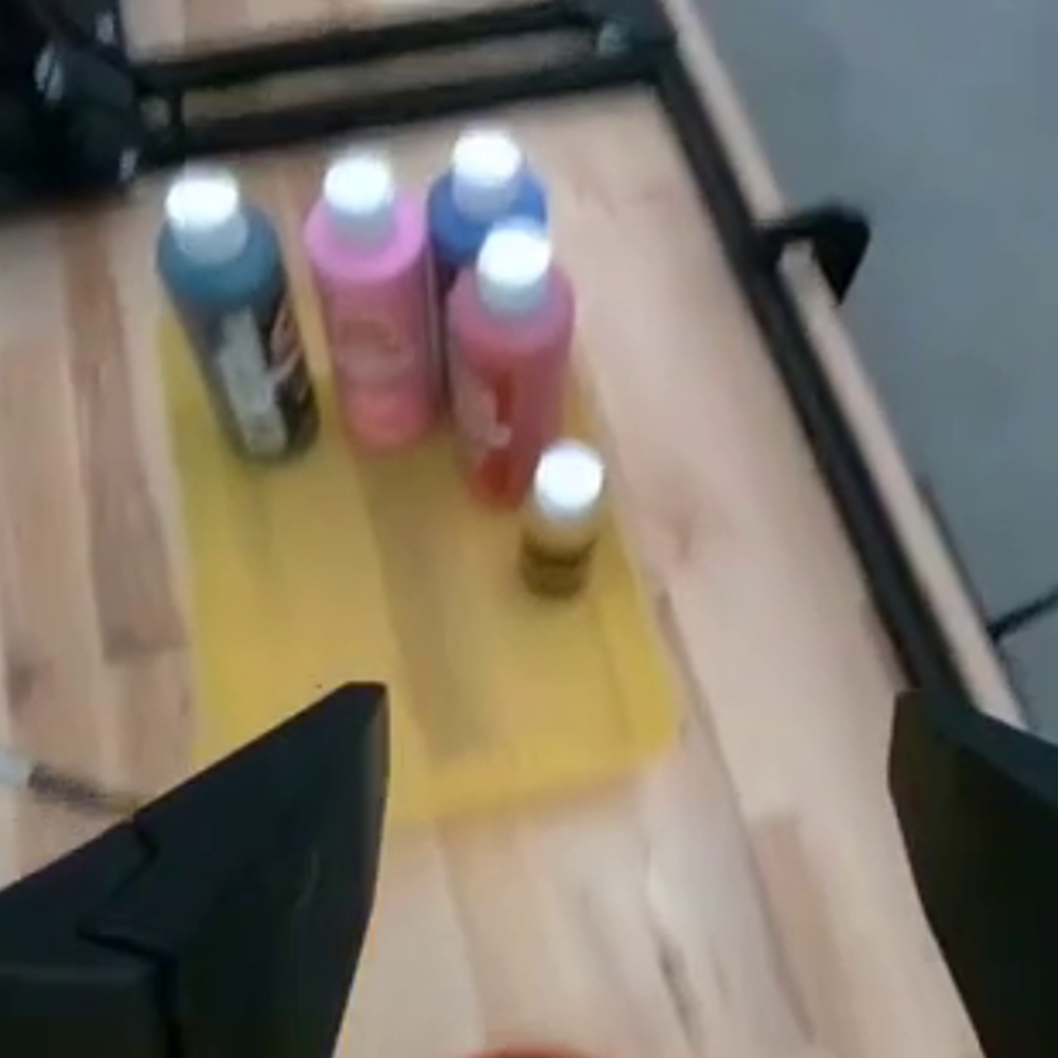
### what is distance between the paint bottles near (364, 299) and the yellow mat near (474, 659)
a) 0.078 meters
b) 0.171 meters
b

